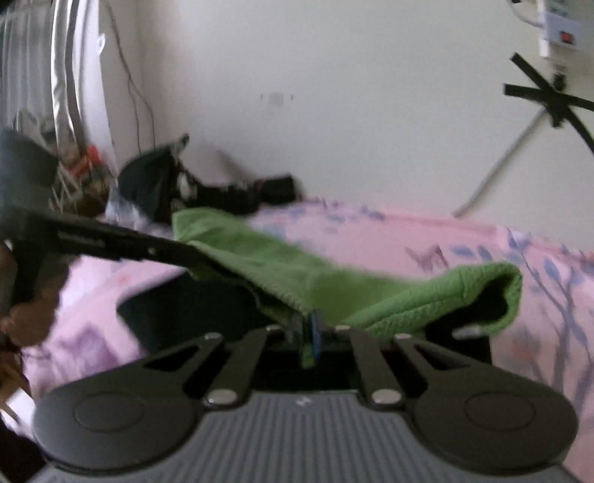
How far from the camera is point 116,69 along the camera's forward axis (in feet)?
2.24

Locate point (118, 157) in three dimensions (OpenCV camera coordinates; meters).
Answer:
(-0.639, -0.305, 0.828)

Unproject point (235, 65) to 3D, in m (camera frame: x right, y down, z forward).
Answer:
(-0.156, -0.440, 0.590)

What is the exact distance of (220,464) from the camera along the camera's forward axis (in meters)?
0.04

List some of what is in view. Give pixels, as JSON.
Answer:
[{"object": "wall", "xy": [334, 110]}]

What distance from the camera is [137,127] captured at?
829 mm

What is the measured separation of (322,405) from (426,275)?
398mm

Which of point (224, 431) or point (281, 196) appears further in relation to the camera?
point (281, 196)

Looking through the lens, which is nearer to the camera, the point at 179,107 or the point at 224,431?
the point at 224,431

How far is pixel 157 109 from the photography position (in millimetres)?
808

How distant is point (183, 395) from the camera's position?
5.4cm

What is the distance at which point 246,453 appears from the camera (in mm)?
40

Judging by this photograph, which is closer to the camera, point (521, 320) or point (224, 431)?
point (224, 431)

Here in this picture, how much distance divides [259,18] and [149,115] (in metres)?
0.56

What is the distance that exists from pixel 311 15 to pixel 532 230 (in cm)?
63.5

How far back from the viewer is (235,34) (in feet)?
1.77

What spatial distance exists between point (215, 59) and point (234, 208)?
40.9 cm

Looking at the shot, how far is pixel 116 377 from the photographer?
2.19 inches
